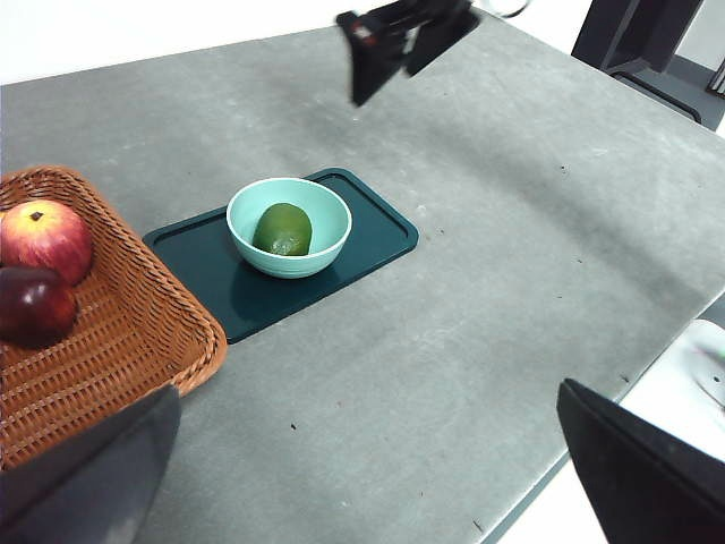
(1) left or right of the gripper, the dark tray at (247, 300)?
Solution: left
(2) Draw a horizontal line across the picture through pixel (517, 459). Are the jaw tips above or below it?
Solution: above
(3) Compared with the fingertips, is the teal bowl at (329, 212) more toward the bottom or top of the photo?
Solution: top
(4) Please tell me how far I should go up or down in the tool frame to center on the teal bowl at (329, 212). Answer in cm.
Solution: down: 5.8 centimeters
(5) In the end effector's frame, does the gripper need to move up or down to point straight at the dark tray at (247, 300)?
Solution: down
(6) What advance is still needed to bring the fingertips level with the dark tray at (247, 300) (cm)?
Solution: 34.8 centimeters
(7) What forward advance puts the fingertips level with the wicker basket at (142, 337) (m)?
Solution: 0.288 meters
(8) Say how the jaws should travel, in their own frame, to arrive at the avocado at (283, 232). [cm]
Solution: left: 8.7 centimeters, down: 6.9 centimeters, forward: 38.1 centimeters
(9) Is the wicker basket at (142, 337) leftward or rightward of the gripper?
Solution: left
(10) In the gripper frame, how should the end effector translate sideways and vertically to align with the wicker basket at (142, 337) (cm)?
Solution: left: 19.6 centimeters, down: 13.5 centimeters
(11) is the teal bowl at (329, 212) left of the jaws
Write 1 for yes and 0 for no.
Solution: 1
